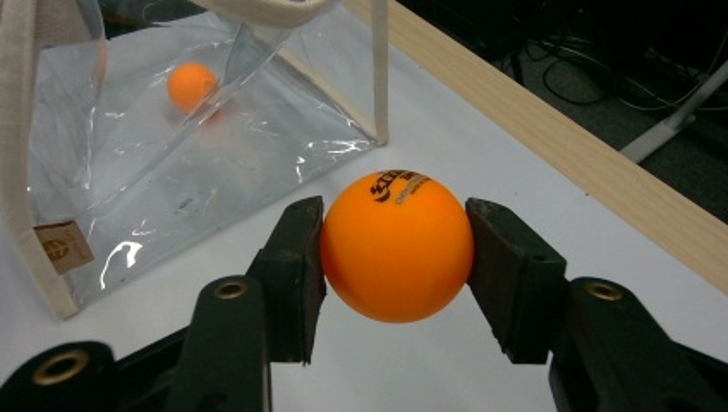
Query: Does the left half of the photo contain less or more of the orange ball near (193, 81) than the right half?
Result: more
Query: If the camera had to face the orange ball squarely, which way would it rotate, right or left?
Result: left
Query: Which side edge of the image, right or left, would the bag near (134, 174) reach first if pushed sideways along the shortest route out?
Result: left
